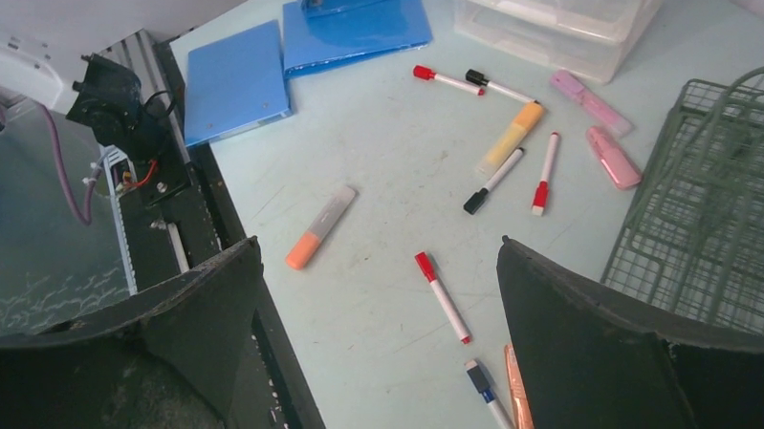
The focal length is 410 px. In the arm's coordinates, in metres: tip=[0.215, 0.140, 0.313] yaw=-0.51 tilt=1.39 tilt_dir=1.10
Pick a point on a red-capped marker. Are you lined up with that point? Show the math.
Red-capped marker: pixel (423, 261)
Where the gripper would land if lowered vertically: (438, 359)
Offset right in the picture: about -0.011 m
Offset up in the picture: about 0.099 m
Picture right, in the arm's axes = (cos(yaw), sin(yaw)) = (cos(-0.51), sin(-0.51)) = (0.873, -0.488)
Picture up, in the arm's axes = (-sin(yaw), cos(yaw)) = (0.488, 0.873)
Move = offset right * picture right + offset up * picture up = -0.011 * (0.873, -0.488) + 0.099 * (0.488, 0.873) = (0.039, 0.092) m
Goal = tip + move = (0.215, 0.140) + (0.039, 0.092) = (0.254, 0.232) m
Length of the move = sqrt(0.039^2 + 0.092^2) = 0.100 m
Lined up (within 0.02 m)? 0.100 >= 0.02, so no
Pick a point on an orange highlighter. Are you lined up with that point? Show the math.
Orange highlighter: pixel (302, 252)
Where the gripper would land if lowered vertically: (438, 359)
Offset right in the picture: about -0.150 m
Offset up in the picture: about 0.118 m
Picture right, in the arm's axes = (cos(yaw), sin(yaw)) = (cos(-0.51), sin(-0.51)) = (0.873, -0.488)
Picture up, in the arm's axes = (-sin(yaw), cos(yaw)) = (0.488, 0.873)
Move = offset right * picture right + offset up * picture up = -0.150 * (0.873, -0.488) + 0.118 * (0.488, 0.873) = (-0.073, 0.176) m
Goal = tip + move = (0.215, 0.140) + (-0.073, 0.176) = (0.142, 0.316) m
Length of the move = sqrt((-0.073)^2 + 0.176^2) = 0.191 m
Lined up (within 0.02 m)? 0.191 >= 0.02, so no
